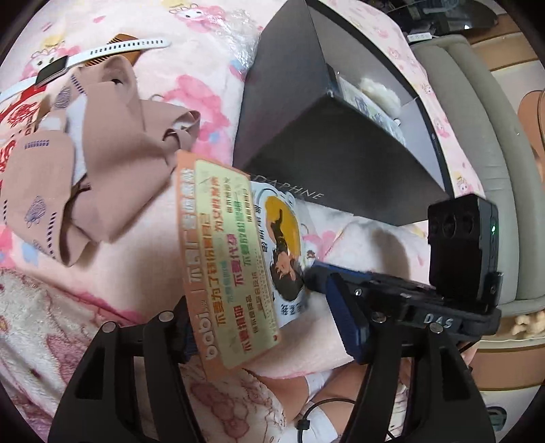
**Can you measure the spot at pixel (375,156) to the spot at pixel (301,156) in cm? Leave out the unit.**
5.5

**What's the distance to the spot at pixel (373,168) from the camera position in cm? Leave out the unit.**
14.7

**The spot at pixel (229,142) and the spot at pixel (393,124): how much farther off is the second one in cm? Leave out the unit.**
11.0

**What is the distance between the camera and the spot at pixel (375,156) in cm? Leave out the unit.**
13.2

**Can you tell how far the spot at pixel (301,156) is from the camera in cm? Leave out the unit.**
13.7

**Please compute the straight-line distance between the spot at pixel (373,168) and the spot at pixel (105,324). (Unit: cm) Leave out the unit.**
19.5

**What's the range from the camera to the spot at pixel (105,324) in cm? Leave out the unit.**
6.1

